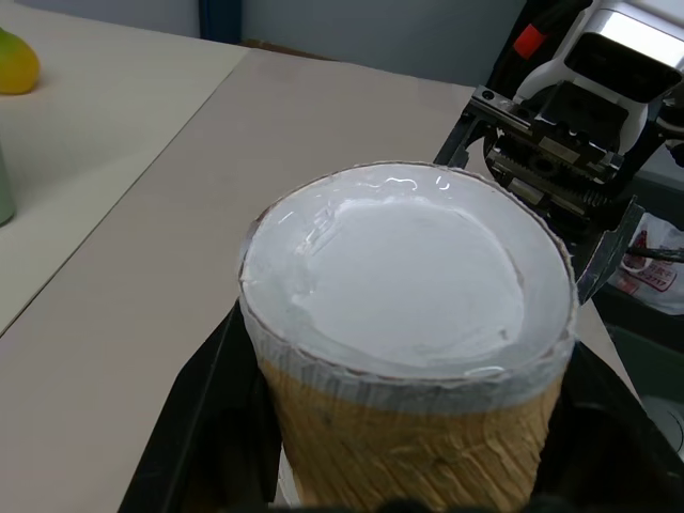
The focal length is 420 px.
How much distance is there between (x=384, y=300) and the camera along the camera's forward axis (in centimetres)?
6.3

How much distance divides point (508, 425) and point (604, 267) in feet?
0.42

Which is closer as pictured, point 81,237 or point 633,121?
point 633,121

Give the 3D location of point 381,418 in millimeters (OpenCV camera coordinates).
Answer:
(5, 21, 55)

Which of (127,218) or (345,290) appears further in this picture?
(127,218)

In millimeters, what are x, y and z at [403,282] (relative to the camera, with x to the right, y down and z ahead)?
(9, 4, 65)

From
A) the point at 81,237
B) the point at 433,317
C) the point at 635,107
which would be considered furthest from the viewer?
the point at 81,237

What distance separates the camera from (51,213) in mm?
325

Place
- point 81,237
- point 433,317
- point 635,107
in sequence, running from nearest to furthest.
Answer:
point 433,317, point 635,107, point 81,237

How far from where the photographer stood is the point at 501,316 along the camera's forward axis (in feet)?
0.20

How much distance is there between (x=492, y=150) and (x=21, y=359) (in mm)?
269

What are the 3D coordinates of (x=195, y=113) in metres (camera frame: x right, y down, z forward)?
(-0.167, -0.164, 0.479)

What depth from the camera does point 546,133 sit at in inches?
6.63

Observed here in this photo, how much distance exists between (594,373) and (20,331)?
292 mm

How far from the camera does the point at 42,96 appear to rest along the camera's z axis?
460 millimetres

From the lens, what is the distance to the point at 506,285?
0.211 feet

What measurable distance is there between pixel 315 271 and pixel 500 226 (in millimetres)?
32

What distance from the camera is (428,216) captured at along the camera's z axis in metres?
0.07

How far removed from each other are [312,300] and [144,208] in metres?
0.32

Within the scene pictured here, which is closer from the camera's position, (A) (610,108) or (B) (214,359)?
(B) (214,359)

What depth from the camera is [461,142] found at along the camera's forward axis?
0.18 meters

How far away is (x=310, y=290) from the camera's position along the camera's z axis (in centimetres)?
6.3
